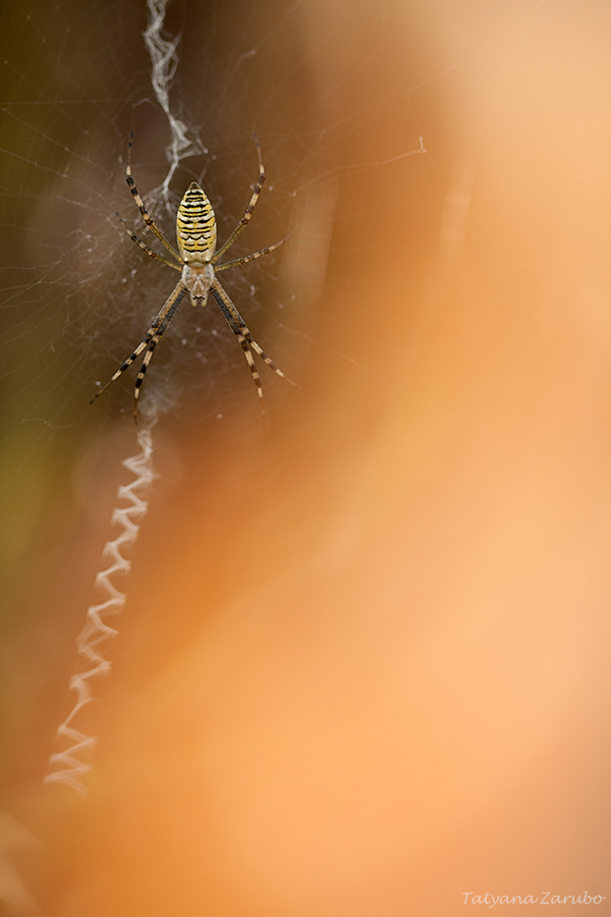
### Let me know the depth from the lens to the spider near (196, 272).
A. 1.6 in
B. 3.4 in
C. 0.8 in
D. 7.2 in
B. 3.4 in

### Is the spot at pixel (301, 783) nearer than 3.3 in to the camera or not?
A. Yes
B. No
A. Yes

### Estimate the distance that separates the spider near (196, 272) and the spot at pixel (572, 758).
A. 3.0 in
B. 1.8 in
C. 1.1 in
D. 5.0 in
A. 3.0 in

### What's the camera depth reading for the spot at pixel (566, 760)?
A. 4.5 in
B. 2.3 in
B. 2.3 in

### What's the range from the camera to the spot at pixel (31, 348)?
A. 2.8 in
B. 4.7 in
A. 2.8 in

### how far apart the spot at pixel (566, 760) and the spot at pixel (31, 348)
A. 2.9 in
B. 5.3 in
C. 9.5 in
A. 2.9 in

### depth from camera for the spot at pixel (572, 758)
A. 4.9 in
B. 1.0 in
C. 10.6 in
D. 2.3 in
D. 2.3 in

